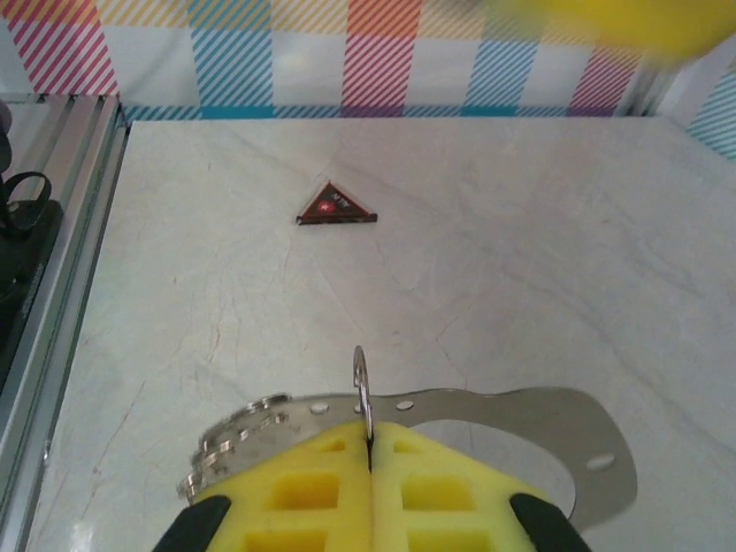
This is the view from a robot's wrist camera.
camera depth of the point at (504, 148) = 52 centimeters
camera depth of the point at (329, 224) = 39 centimeters
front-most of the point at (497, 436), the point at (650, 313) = The point at (497, 436)
